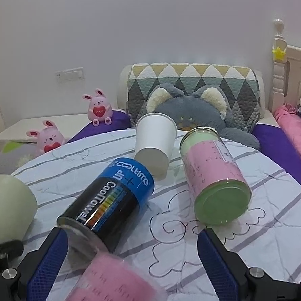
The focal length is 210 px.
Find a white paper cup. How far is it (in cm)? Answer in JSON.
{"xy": [156, 145], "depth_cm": 29.3}
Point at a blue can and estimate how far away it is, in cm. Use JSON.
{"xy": [108, 208], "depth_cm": 19.3}
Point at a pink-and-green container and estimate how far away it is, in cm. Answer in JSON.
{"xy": [215, 179], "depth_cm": 19.6}
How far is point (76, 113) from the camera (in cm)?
144.8
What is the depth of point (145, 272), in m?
0.19
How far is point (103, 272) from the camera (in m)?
0.13
